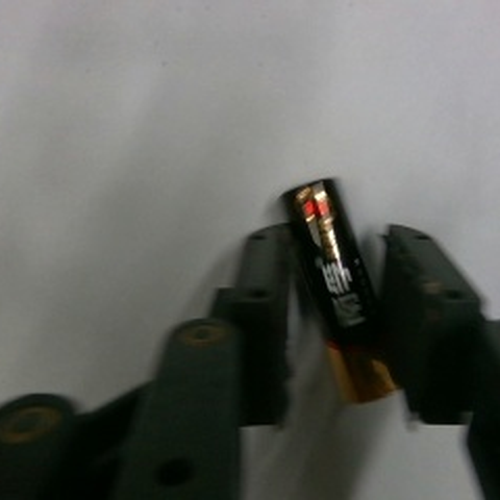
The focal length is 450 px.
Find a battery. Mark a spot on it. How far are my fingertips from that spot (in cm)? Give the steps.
Where the fingertips would meet: pixel (332, 280), depth ≈ 11.4 cm
Battery: pixel (332, 263), depth ≈ 9.2 cm
Forward = object depth - fingertip depth = 9.2 - 11.4 = -2.2 cm
Right of the fingertips ≈ -0.2 cm
Down from the fingertips ≈ -0.5 cm
Total distance = √(forward² + right² + down²) = √((-2.2)² + (-0.2)² + (-0.5)²) = 2.3 cm
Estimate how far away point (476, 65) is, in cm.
11.0
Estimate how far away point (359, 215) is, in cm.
11.0
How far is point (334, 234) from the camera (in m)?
0.092
